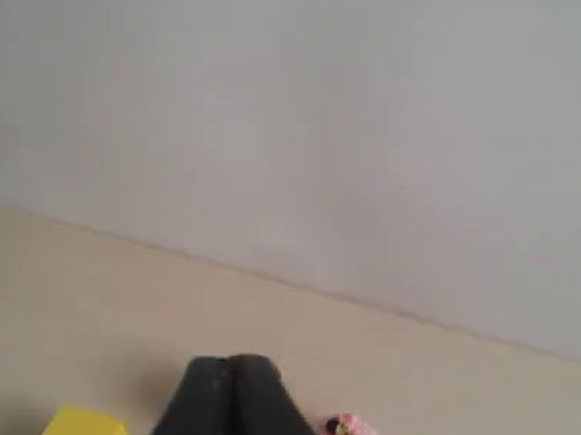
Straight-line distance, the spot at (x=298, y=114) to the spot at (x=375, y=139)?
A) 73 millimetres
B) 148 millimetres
A) 73 millimetres
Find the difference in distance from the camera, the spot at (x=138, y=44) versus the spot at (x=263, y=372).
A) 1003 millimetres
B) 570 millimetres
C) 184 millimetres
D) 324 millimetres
B) 570 millimetres
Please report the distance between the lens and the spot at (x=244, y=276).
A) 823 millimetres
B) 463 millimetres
A) 823 millimetres
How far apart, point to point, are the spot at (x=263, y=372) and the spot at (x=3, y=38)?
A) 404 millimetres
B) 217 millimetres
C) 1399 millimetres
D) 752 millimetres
D) 752 millimetres
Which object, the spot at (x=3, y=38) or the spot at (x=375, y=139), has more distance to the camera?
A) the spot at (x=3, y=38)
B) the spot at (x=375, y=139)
A) the spot at (x=3, y=38)
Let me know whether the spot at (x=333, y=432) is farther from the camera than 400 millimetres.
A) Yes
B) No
A) Yes
